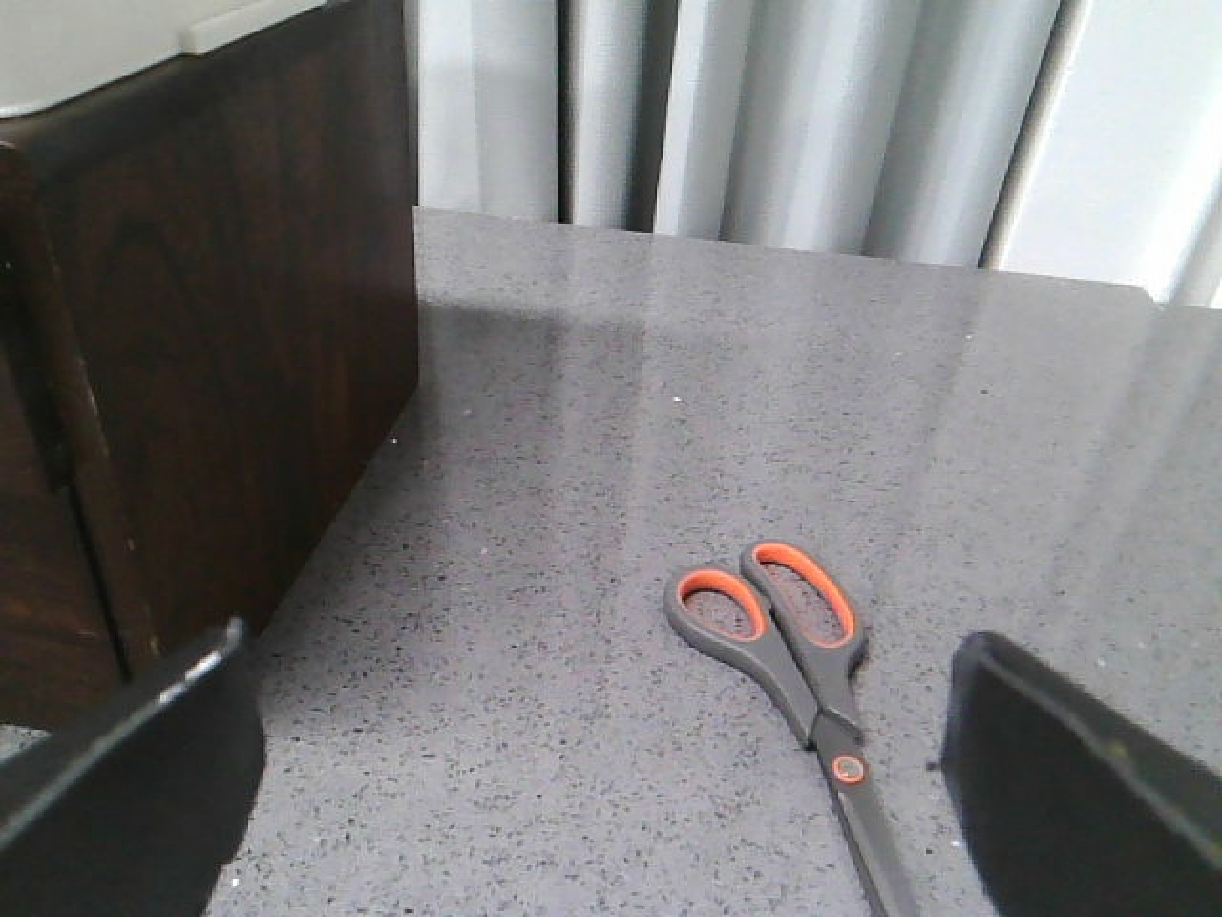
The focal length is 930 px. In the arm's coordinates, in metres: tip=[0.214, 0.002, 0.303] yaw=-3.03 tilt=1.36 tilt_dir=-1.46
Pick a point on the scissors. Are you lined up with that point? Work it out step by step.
Scissors: at (793, 660)
Where the gripper would land, going straight down: below the picture
Gap right in the picture ≈ 0.072 m
Gap up in the picture ≈ 0.175 m
Picture right, in the arm's axes = (cos(yaw), sin(yaw)) = (cos(-3.03), sin(-3.03)) = (-0.994, -0.111)
Picture up, in the arm's axes = (-sin(yaw), cos(yaw)) = (0.111, -0.994)
Move = gap right * picture right + gap up * picture up = 0.072 * (-0.994, -0.111) + 0.175 * (0.111, -0.994) = (-0.052, -0.182) m
Target = tip + move = (0.214, 0.002) + (-0.052, -0.182) = (0.162, -0.180) m
Length of the move = sqrt((-0.052)^2 + (-0.182)^2) = 0.189 m
Lined up (within 0.02 m)? 0.189 >= 0.02, so no
